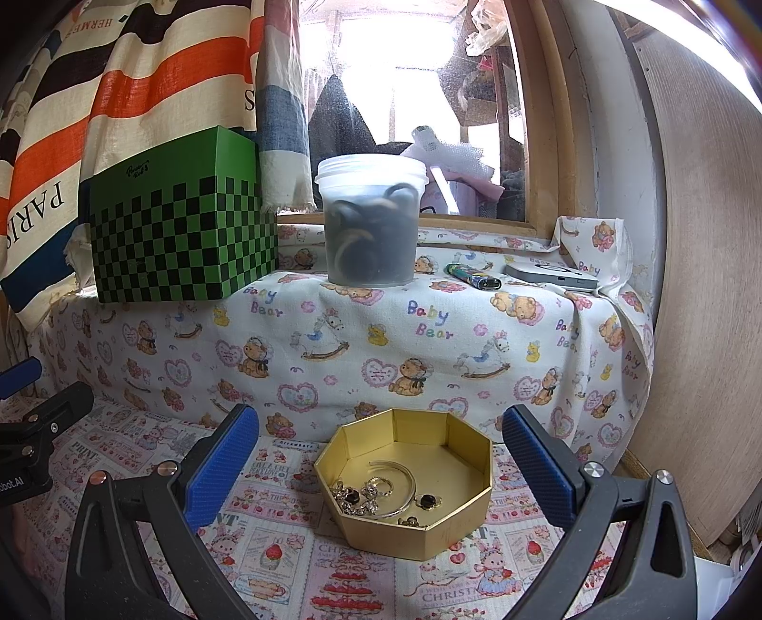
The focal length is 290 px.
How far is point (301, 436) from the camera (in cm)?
25.7
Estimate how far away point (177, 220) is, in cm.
17.2
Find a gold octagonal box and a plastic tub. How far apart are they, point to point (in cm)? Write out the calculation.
Gold octagonal box: at (448, 457), depth ≈ 22.7 cm
Plastic tub: at (371, 194), depth ≈ 20.4 cm
Difference across the image ≈ 22.1 cm
Depth difference = 22.7 − 20.4 = 2.3 cm
Straight-line distance = √(difference across the image² + depth difference²) = √(22.1² + 2.3²) = 22.2 cm
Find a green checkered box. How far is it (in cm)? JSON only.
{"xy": [181, 224], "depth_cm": 17.3}
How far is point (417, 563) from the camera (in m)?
0.135
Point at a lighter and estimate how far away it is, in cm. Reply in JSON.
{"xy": [472, 276], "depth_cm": 24.2}
